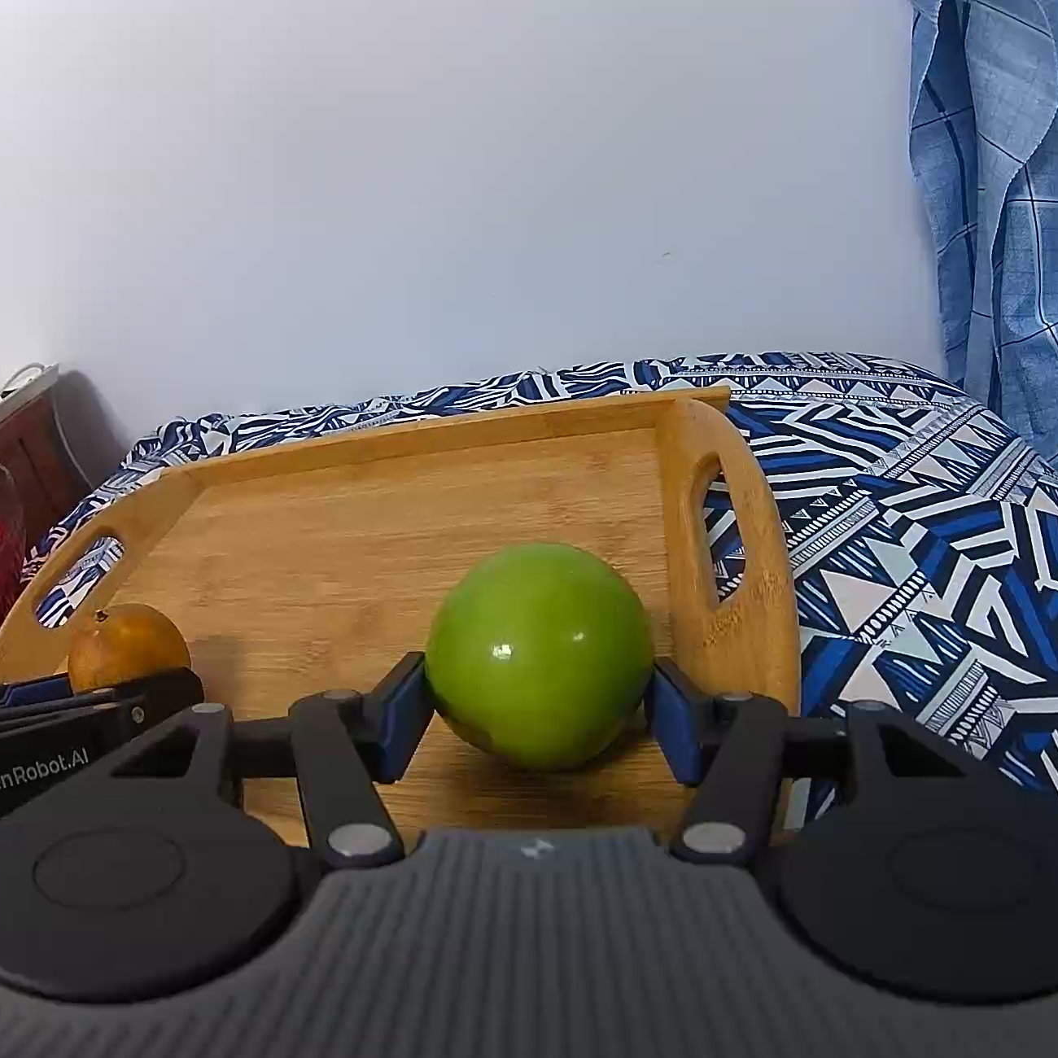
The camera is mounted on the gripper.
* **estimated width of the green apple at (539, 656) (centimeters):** 4.9
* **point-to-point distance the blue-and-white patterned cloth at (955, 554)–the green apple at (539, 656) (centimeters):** 20.6
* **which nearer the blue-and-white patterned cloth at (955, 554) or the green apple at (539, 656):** green apple
